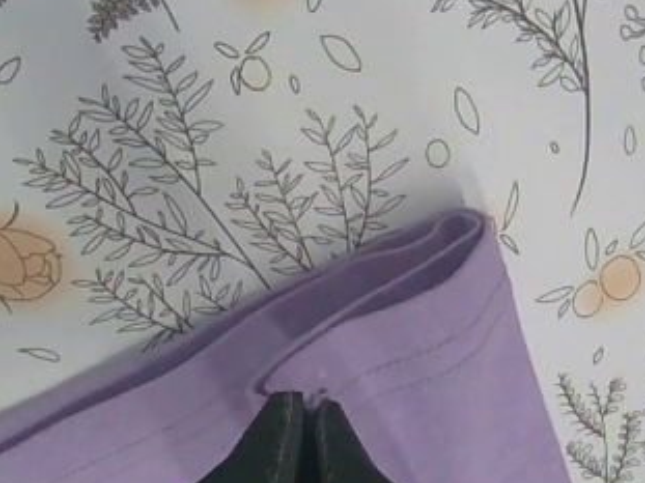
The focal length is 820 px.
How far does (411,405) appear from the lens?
19.8cm

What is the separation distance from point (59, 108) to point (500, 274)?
10.8 cm

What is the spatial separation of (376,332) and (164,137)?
0.064m

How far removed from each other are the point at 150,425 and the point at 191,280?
1.41 inches

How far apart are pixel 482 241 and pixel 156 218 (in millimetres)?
75

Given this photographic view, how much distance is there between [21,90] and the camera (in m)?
0.164

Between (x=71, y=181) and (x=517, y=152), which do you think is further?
(x=517, y=152)

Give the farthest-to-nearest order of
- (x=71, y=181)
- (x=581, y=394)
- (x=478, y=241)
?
(x=581, y=394) > (x=478, y=241) > (x=71, y=181)

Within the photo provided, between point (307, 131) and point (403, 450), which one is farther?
point (403, 450)

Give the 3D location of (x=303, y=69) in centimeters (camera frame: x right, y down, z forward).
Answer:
(-0.4, -3.6, 17.5)

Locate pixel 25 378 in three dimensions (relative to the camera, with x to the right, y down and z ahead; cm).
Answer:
(-6.7, 3.1, 18.0)

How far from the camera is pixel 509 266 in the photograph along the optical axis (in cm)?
20.0

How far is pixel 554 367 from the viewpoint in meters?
0.212

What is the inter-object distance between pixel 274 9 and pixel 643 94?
9.0 cm

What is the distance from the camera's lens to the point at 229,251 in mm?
183

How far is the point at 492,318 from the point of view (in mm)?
200

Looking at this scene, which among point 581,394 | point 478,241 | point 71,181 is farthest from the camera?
point 581,394

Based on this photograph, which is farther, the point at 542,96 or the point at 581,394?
the point at 581,394

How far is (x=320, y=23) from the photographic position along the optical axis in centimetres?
17.4

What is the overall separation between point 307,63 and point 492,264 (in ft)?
0.210

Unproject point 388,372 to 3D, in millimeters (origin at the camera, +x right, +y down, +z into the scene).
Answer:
(16, 31, 193)

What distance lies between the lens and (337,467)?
0.103 m

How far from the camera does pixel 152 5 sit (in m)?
0.165
